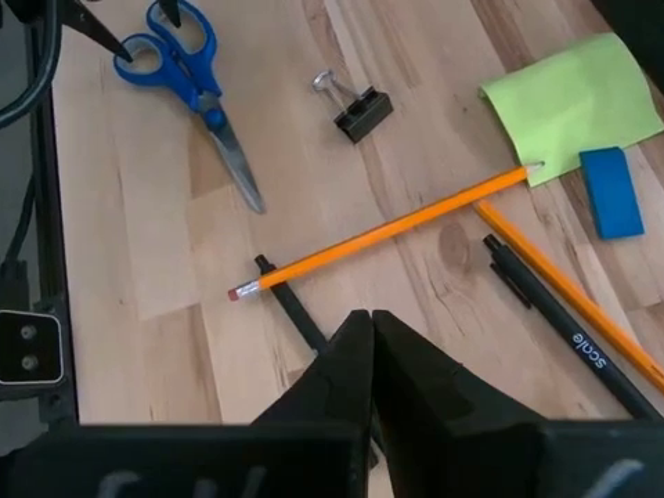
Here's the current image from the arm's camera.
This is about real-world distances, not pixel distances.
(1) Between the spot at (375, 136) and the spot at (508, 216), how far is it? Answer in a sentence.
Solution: The segment joining the spot at (508, 216) and the spot at (375, 136) has a length of 9.3 centimetres.
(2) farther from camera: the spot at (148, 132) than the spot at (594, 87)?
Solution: yes
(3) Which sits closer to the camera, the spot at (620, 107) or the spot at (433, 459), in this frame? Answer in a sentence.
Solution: Comparing the spot at (620, 107) and the spot at (433, 459), the smaller distance from the camera belongs to the spot at (433, 459).
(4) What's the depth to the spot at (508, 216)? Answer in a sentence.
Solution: Judging by eye, the spot at (508, 216) is 24.5 centimetres from the camera.
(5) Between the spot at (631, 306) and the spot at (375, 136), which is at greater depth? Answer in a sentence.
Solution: Checking the spot at (631, 306) against the spot at (375, 136), the farther from the camera turns out to be the spot at (375, 136).
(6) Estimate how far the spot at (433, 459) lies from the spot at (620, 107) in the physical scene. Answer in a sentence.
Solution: In the real scene, the spot at (620, 107) and the spot at (433, 459) are separated by 24.7 centimetres, point to point.
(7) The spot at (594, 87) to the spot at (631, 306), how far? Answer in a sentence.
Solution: In the real scene, the spot at (594, 87) and the spot at (631, 306) are separated by 11.6 centimetres, point to point.
